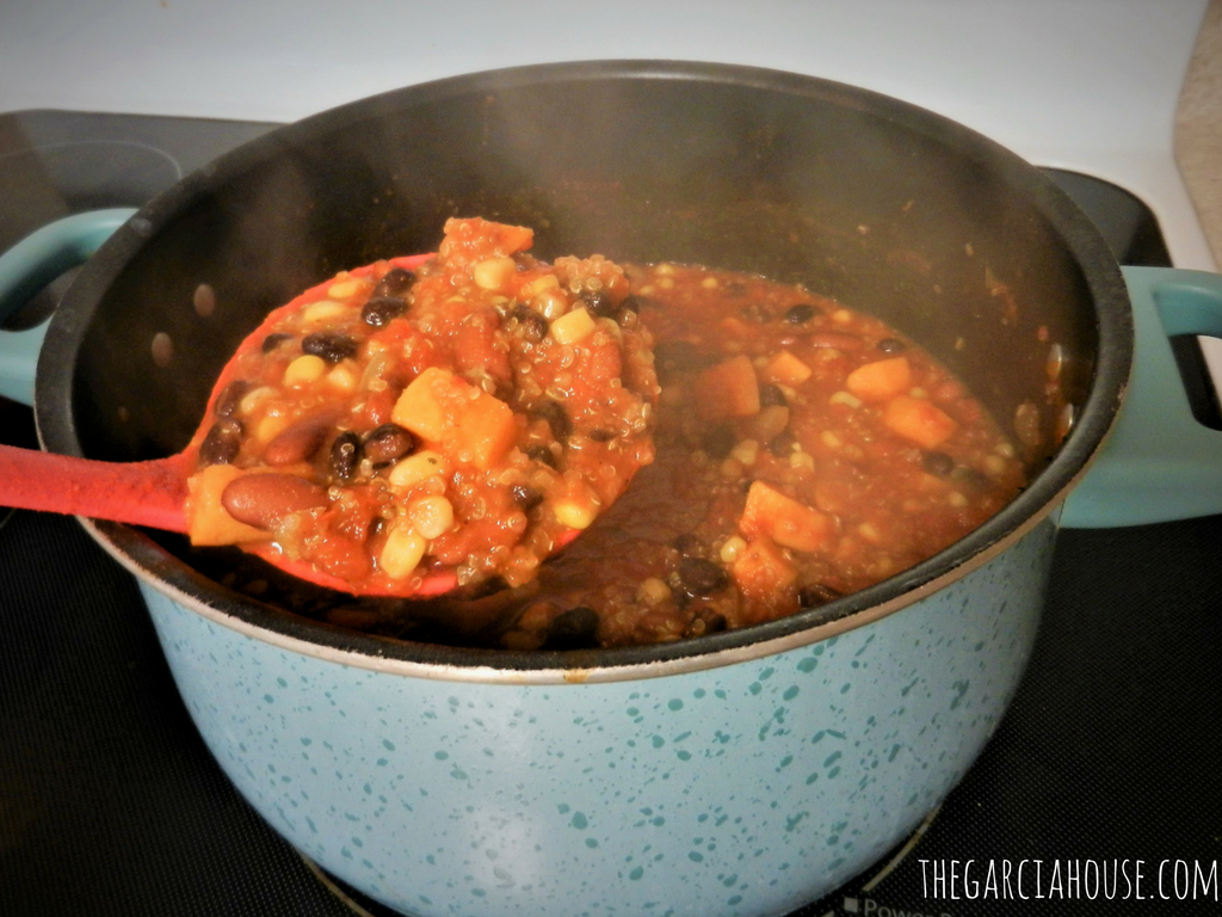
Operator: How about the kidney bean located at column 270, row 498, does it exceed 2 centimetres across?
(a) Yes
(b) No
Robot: b
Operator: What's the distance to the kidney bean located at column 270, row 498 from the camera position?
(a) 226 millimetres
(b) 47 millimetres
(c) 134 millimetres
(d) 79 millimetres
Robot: a
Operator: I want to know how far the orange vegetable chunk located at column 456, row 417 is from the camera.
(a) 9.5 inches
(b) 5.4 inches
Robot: a
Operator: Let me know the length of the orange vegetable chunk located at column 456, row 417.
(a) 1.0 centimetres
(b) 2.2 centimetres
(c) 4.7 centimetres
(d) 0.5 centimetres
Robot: b
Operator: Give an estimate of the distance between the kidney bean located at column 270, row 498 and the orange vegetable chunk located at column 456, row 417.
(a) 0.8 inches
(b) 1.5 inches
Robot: b
